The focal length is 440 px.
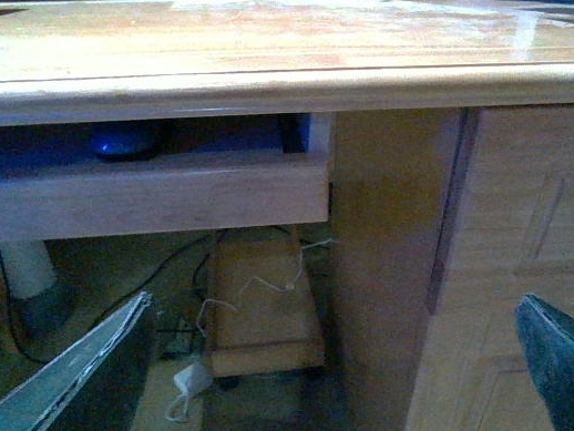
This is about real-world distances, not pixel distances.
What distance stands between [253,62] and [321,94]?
0.171ft

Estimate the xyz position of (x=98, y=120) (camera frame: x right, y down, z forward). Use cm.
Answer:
(-11.1, -5.6, 26.1)

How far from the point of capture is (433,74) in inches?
10.31

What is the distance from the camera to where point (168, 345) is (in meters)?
1.036

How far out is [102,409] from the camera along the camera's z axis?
0.079 metres

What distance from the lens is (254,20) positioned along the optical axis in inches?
17.06

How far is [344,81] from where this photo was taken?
26.0cm

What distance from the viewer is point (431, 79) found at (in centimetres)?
26.2

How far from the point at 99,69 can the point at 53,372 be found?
245 millimetres

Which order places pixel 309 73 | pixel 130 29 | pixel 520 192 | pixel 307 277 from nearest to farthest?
pixel 309 73, pixel 520 192, pixel 130 29, pixel 307 277

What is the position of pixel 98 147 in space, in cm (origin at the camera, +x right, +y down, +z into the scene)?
(-12.4, -4.4, 29.1)

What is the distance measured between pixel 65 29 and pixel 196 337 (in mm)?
795

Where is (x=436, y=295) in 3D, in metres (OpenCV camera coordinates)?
(0.132, 0.070, 0.387)

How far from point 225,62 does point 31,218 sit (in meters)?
0.166

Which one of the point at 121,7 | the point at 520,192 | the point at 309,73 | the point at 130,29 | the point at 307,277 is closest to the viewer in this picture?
the point at 309,73

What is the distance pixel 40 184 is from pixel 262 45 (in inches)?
7.02

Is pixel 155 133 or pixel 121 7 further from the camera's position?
pixel 121 7

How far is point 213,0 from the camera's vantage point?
0.593 meters

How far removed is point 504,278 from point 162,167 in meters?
0.292

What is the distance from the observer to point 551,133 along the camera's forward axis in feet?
0.972

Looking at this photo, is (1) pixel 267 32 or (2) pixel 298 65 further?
(1) pixel 267 32

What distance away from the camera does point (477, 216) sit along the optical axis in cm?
33.5

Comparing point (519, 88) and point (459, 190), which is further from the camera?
point (459, 190)
